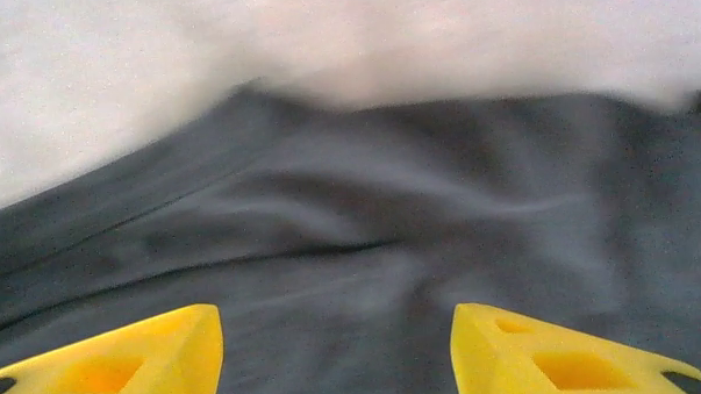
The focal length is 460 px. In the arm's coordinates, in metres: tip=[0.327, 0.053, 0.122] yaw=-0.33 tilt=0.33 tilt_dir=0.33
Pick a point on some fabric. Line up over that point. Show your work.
Fabric: pixel (335, 233)
Going straight down, the gripper lands at: (267, 178)
Offset right in the picture ≈ 0.030 m
Offset up in the picture ≈ -0.029 m
Picture right, in the arm's axes = (cos(yaw), sin(yaw)) = (cos(-0.33), sin(-0.33)) = (0.946, -0.324)
Picture up, in the arm's axes = (-sin(yaw), cos(yaw)) = (0.324, 0.946)
Move = offset right × picture right + offset up × picture up = 0.030 × (0.946, -0.324) + (-0.029) × (0.324, 0.946) = (0.019, -0.037) m
Target = tip + move = (0.327, 0.053) + (0.019, -0.037) = (0.346, 0.016) m
Length of the move = √(0.019² + (-0.037)²) = 0.042 m
Lined up before the move (within 0.02 m)? 0.042 ≥ 0.02, so no
